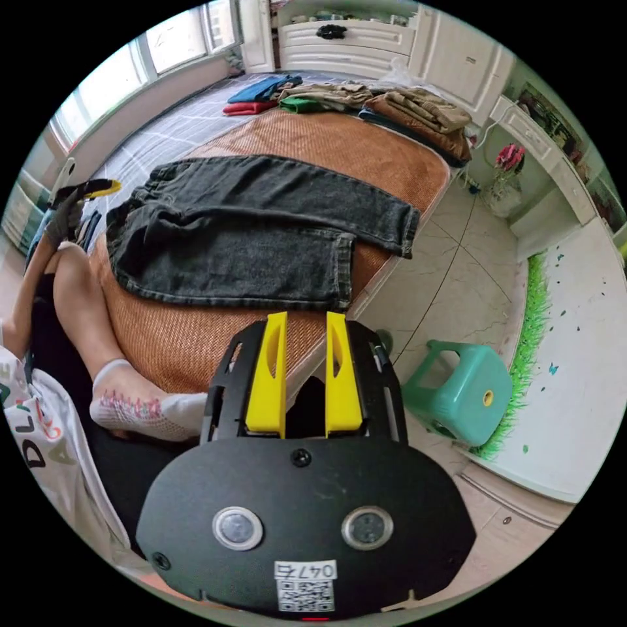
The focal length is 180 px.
Tell me the distance from the viewpoint to pixel [424, 181].
13.9 inches
what depth is pixel [383, 229] at
11.3 inches
Would you say pixel [363, 260] lies more than 16 inches from where the camera is?
no
For this image, determine the depth of pixel [419, 277].
34.6 inches
Is pixel [320, 199] further away from the camera than pixel [178, 348]?
yes
From pixel [424, 181], how far is pixel [363, 260]?
13.6 inches
